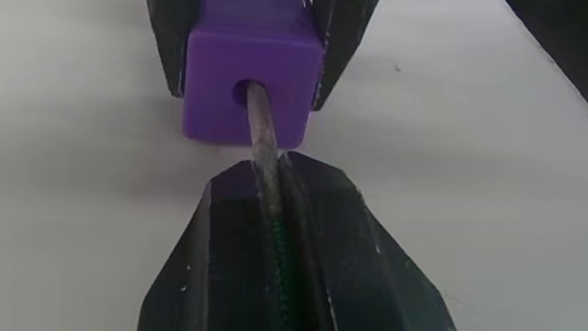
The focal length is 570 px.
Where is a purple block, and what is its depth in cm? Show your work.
Position in the image: (251, 63)
Endpoints: (185, 59), (320, 73)
Apparent size = √((320 − 185)² + (73 − 59)²) = 136 px
Actual size ≈ 2.8 cm
Depth = focal length × actual size ÷ apparent size = 570 × 2.8 ÷ 136 = 11.7 cm
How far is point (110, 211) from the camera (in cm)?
11.8
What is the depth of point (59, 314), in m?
0.100
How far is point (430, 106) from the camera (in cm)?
15.2
